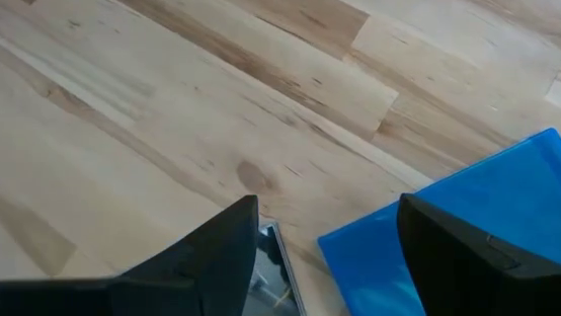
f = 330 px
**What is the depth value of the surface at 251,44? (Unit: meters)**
around 0.261 meters

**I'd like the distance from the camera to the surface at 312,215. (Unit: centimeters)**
around 23.3 centimeters

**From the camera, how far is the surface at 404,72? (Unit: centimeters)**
around 23.7 centimeters

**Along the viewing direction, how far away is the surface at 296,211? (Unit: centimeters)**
around 23.5 centimeters

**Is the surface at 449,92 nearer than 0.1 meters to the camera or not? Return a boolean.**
false

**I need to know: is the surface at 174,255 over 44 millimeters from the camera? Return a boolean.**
true

